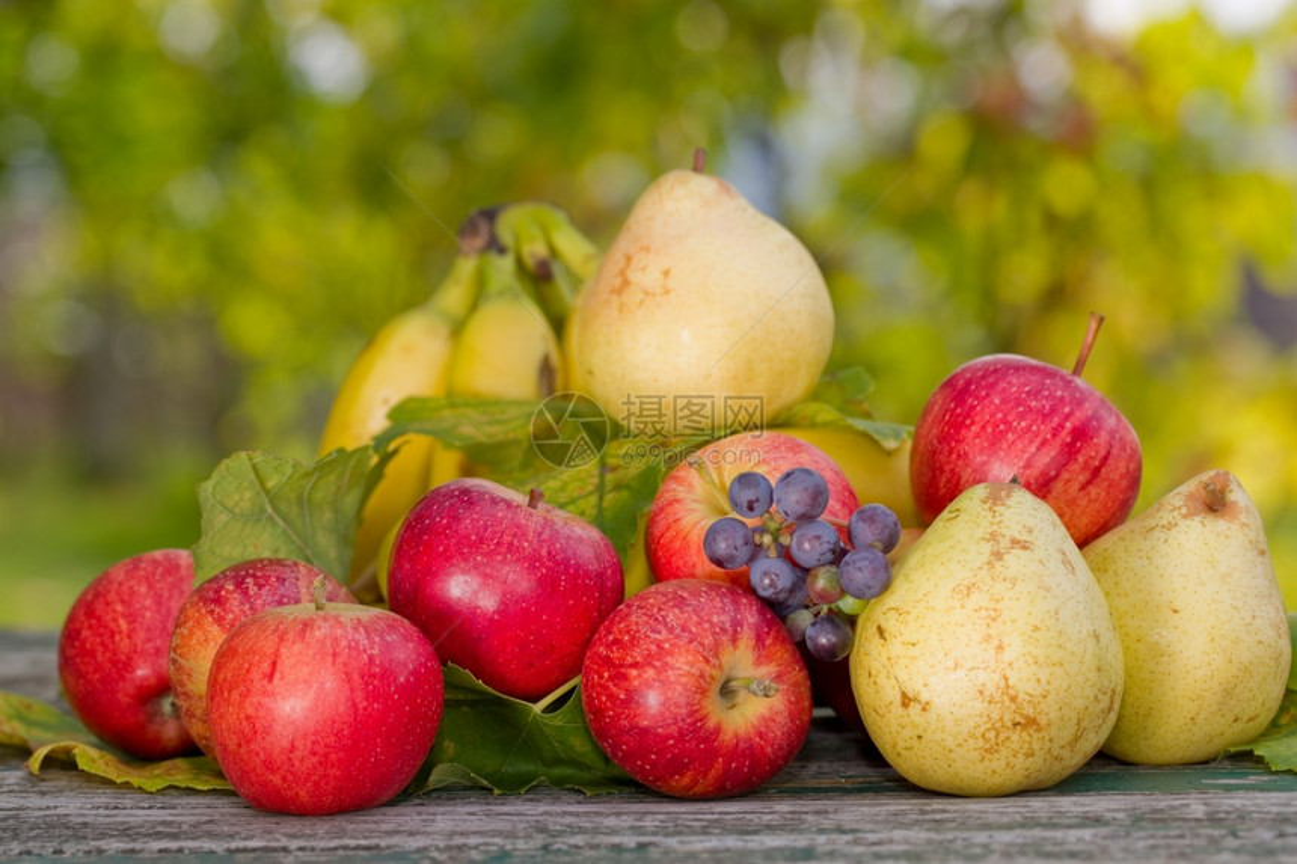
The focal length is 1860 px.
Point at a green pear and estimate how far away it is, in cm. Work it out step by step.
Location: (990, 652)
Edge pixels: (971, 793), (1011, 483)
Span in the image = sqrt((1011 - 971)^2 + (793 - 483)^2) = 313 px
Real span ≈ 8.6 cm
Depth = focal length * real span / span in the image = 1860 * 8.6 / 313 = 51.1 cm
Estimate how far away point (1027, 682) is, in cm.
50.3
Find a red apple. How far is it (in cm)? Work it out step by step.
Location: (502, 584)
Edge pixels: (403, 523), (590, 635)
Span in the image = sqrt((590 - 403)^2 + (635 - 523)^2) = 218 px
Real span ≈ 6.4 cm
Depth = focal length * real span / span in the image = 1860 * 6.4 / 218 = 54.6 cm
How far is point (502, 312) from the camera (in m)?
0.718
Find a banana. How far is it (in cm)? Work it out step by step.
Location: (394, 382)
Edge pixels: (352, 581), (460, 255)
Span in the image = sqrt((460 - 352)^2 + (581 - 255)^2) = 343 px
Real span ≈ 13.3 cm
Depth = focal length * real span / span in the image = 1860 * 13.3 / 343 = 72.1 cm
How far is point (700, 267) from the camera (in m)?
0.628
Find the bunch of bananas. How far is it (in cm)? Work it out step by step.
Location: (460, 353)
Edge pixels: (352, 582), (560, 211)
Span in the image = sqrt((560 - 352)^2 + (582 - 211)^2) = 425 px
Real span ≈ 16.5 cm
Depth = focal length * real span / span in the image = 1860 * 16.5 / 425 = 72.2 cm
